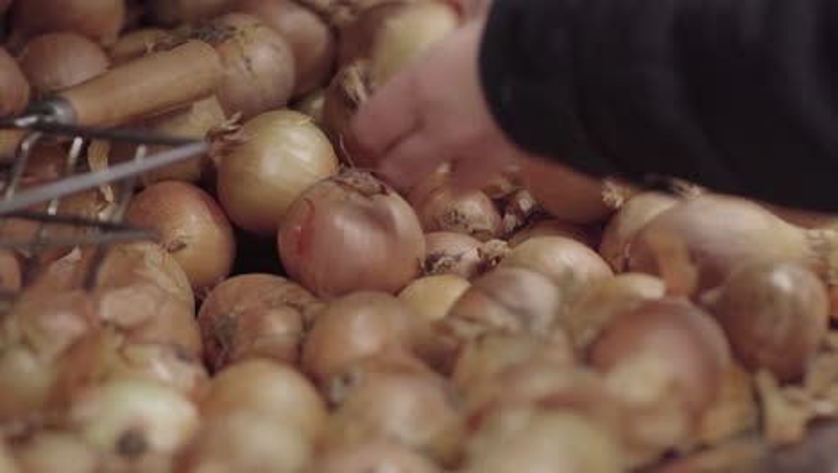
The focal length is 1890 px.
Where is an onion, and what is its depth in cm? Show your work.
Location: (351, 237)
Edges: (280, 233), (423, 240)
Size in the image = √((423 − 280)² + (240 − 233)²) = 143 px
Actual size ≈ 7.0 cm
Distance = focal length × actual size / size in the image = 1890 × 7.0 / 143 = 92.5 cm
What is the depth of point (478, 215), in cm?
103.5
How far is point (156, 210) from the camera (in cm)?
99.1
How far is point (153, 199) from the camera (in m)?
0.999
